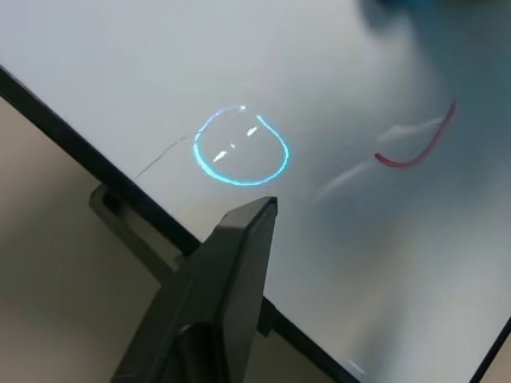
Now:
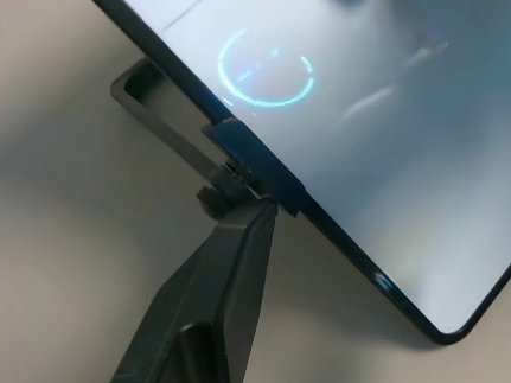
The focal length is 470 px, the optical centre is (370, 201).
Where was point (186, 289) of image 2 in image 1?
on the gripper
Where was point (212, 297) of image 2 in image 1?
on the gripper
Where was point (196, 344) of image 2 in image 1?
on the gripper
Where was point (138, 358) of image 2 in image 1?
on the gripper
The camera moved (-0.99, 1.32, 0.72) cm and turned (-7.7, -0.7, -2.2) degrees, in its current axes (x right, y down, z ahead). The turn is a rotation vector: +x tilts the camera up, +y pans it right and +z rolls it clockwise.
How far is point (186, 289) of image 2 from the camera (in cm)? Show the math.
In image 1: it moves with the camera, so can't triangulate
Depth ≈ 8.3 cm
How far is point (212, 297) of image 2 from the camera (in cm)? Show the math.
In image 1: it moves with the camera, so can't triangulate
Depth ≈ 8.1 cm
